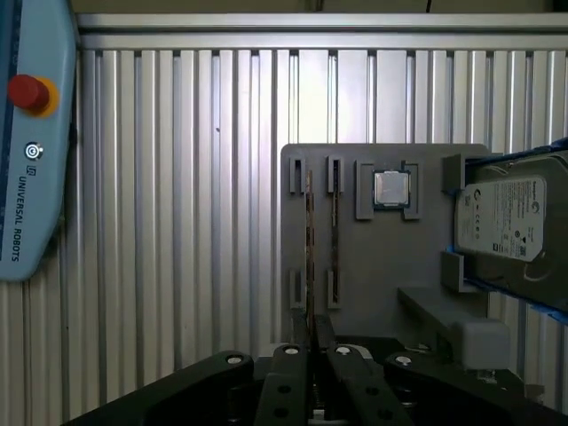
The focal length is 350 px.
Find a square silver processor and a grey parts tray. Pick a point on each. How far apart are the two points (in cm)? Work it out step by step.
Square silver processor: pixel (391, 184), depth: about 33.4 cm
Grey parts tray: pixel (387, 248), depth: about 34.8 cm
Difference across the image: about 6.3 cm
Depth difference = 34.8 - 33.4 = 1.4 cm
Straight-line distance = sqrt(difference across the image^2 + depth difference^2) = sqrt(6.3^2 + 1.4^2) = 6.5 cm
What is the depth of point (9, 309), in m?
0.36
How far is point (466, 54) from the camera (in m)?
0.35
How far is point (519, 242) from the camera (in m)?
0.25
